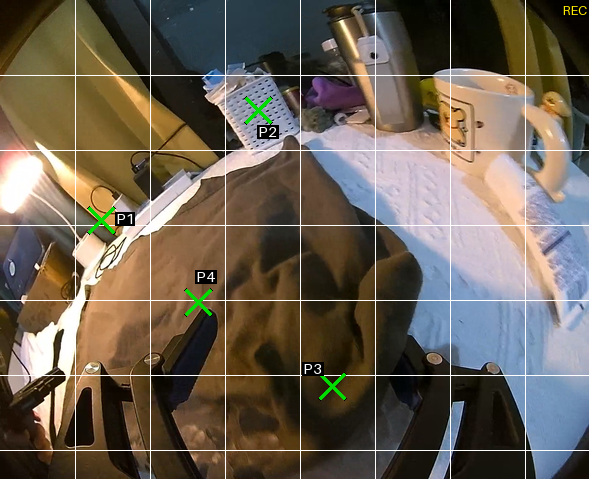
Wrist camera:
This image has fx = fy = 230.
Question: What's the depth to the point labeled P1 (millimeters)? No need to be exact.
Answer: 432 millimetres

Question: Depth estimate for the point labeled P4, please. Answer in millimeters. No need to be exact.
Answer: 170 millimetres

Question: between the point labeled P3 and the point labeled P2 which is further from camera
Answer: the point labeled P2

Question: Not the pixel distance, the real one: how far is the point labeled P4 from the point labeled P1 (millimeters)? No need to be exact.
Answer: 512 millimetres

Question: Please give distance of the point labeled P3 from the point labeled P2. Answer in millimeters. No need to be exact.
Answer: 363 millimetres

